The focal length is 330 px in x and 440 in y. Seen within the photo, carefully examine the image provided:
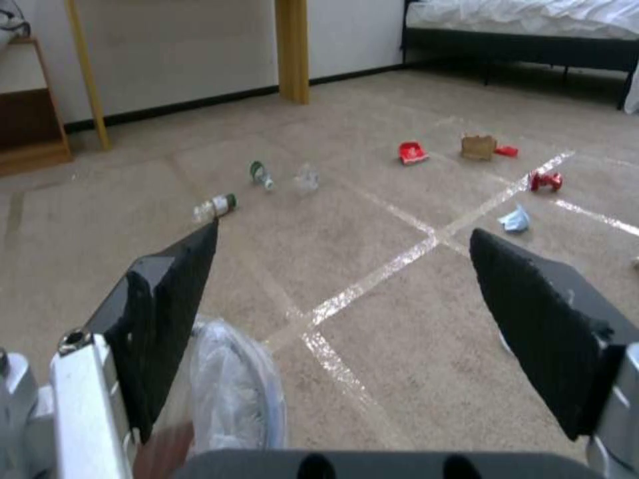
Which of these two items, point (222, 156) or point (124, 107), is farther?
point (124, 107)

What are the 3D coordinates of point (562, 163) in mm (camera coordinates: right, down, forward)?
(1134, -263, 1526)

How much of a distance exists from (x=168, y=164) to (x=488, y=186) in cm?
146.6

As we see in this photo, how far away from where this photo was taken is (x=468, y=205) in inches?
48.62

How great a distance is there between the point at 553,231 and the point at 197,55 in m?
2.293

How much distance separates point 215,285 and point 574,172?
5.100 feet

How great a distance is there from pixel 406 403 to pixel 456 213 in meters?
0.721

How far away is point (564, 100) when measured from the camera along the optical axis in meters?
2.431

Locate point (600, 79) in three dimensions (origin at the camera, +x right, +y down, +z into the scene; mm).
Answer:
(2268, -966, 2643)

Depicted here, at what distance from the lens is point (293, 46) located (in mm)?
2372

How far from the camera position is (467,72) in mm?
3391

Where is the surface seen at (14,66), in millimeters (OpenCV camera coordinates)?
(-1319, -553, 1388)

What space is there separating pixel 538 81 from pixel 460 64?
0.860 meters

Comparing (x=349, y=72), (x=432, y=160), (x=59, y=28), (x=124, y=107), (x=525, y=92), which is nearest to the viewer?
(x=432, y=160)

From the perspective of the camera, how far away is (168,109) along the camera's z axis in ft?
7.523

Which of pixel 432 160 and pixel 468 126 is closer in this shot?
pixel 432 160

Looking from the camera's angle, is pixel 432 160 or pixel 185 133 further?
pixel 185 133

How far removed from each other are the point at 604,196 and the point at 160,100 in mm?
2495

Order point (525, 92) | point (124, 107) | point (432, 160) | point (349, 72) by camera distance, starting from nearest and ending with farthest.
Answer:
point (432, 160), point (124, 107), point (525, 92), point (349, 72)

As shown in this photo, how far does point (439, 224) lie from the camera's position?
112.9cm

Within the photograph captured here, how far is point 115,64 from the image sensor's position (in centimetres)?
204.9

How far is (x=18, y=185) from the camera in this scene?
4.697 feet

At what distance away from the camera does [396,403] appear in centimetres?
63.0
